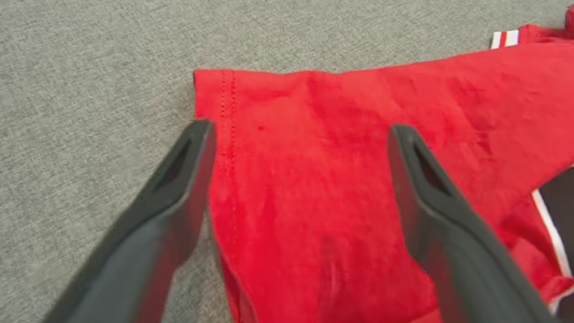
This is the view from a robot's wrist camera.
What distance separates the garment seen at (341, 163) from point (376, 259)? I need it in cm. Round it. 4 centimetres.
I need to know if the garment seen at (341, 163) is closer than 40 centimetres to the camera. Yes.
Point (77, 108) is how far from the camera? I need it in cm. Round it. 16 centimetres.
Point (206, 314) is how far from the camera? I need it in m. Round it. 0.14 metres.
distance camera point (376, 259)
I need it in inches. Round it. 6 inches.
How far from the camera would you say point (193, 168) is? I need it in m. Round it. 0.09 metres.
